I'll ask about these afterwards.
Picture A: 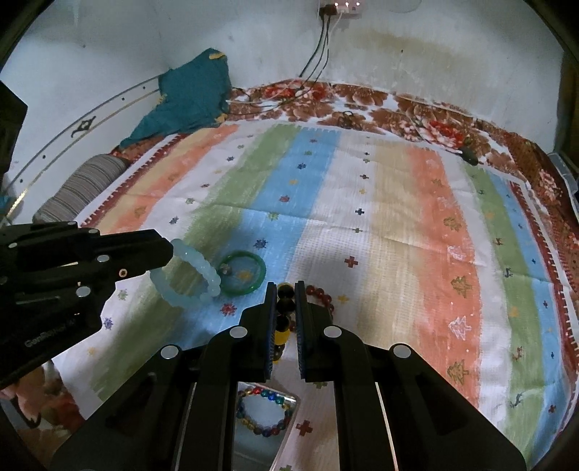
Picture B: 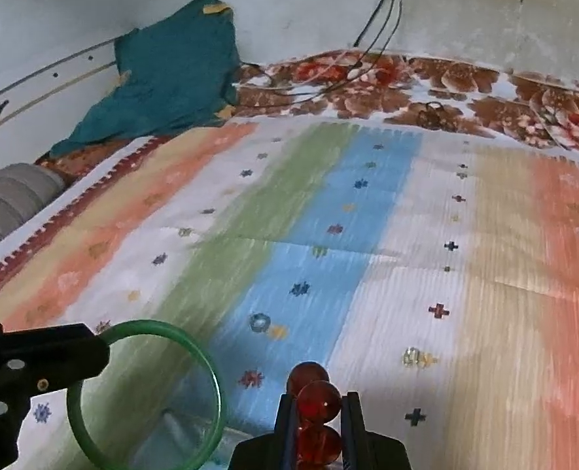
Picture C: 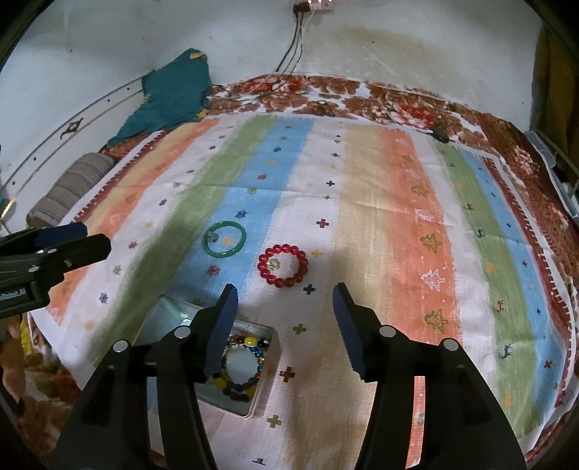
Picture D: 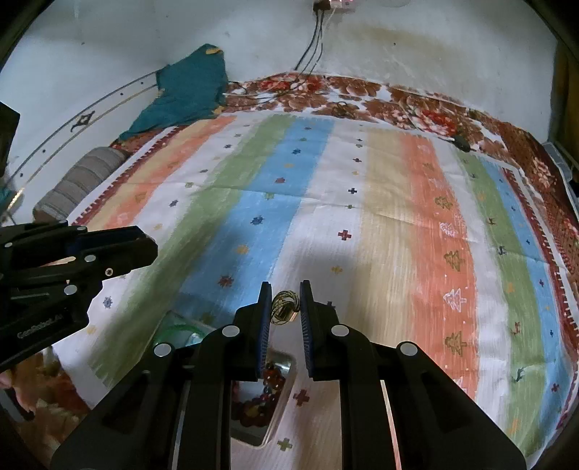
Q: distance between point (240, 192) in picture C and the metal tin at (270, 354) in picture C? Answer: 31.8 centimeters
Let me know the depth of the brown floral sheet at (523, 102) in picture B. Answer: 75.7 centimeters
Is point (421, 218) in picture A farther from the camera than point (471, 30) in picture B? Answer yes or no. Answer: no
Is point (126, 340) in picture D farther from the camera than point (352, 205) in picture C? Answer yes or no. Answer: no
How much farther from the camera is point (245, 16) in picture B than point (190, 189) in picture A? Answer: 60.7 centimeters
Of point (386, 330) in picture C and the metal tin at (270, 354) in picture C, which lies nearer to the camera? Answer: point (386, 330) in picture C
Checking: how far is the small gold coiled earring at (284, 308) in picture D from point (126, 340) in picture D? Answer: 27.0 centimeters
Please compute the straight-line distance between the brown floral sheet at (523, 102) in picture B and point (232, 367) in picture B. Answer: 82.0 centimeters
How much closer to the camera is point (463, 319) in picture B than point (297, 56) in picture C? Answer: 40.2 centimeters
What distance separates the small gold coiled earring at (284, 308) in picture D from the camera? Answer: 11.7 centimeters
